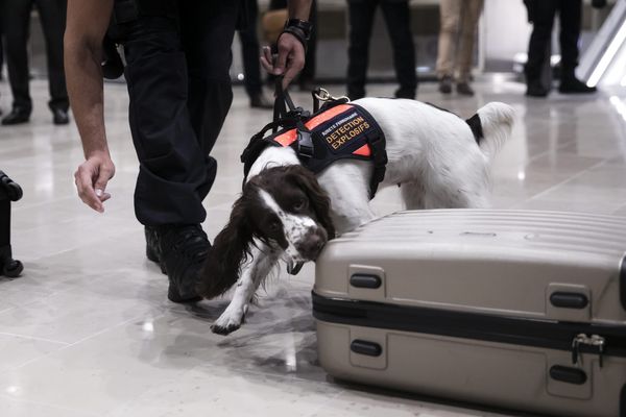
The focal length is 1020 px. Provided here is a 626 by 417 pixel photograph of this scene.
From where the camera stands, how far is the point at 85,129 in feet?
8.46

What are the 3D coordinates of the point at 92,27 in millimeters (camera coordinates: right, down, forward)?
(-575, -472, 2648)

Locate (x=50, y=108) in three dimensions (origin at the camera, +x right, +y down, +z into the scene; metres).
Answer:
(-2.01, -0.76, 7.79)

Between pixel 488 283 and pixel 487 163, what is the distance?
1105mm

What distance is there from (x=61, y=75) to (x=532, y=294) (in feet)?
19.4

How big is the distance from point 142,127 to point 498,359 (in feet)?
4.41

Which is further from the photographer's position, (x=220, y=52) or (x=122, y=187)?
(x=122, y=187)

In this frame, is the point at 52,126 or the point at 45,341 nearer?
the point at 45,341

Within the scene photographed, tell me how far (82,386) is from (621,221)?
1313 millimetres

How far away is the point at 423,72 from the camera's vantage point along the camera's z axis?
1121cm

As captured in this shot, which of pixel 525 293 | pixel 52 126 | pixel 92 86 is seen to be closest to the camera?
pixel 525 293

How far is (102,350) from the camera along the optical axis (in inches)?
102

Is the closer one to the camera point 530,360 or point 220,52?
point 530,360

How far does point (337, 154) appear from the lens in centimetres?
266

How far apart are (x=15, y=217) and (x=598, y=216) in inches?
102

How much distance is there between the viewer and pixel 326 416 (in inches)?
83.3

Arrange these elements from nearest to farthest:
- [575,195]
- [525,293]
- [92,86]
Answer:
[525,293] < [92,86] < [575,195]

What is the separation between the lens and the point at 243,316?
2.75m

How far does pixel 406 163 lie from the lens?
9.61 feet

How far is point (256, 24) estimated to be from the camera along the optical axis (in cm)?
909

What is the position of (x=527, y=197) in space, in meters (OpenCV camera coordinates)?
(0.93, -0.05, 4.39)

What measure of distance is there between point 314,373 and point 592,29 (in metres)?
9.07

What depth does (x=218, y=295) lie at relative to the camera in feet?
8.41
